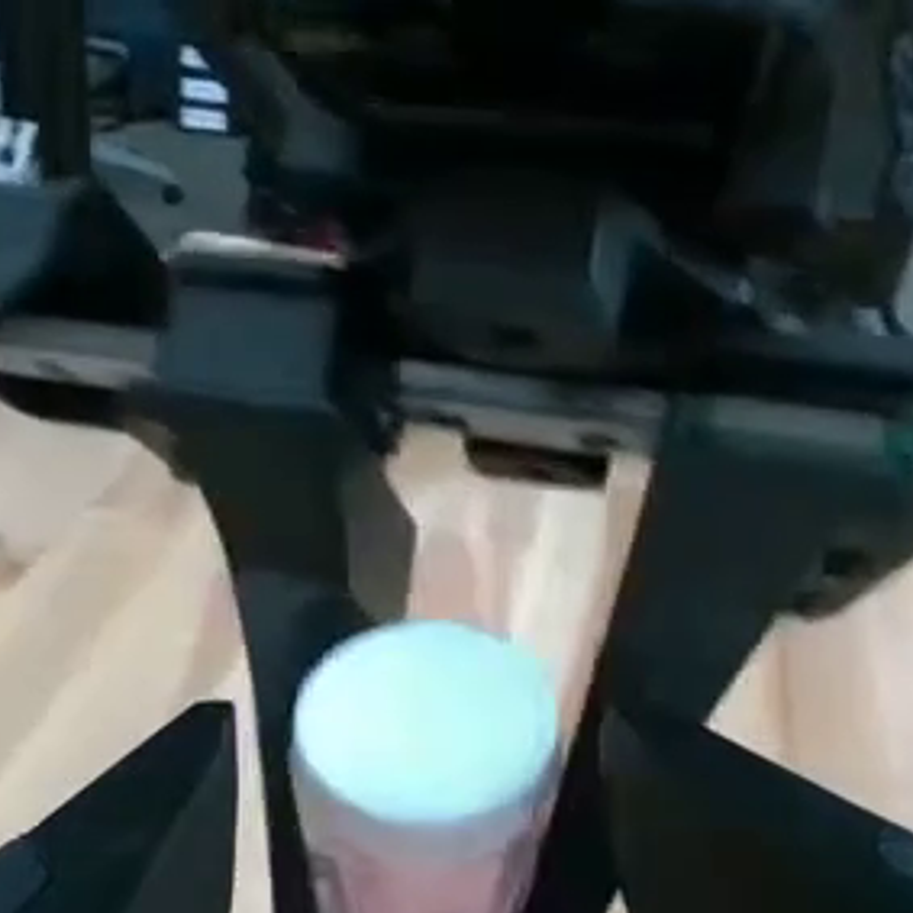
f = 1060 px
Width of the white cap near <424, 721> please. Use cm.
2.6 centimeters

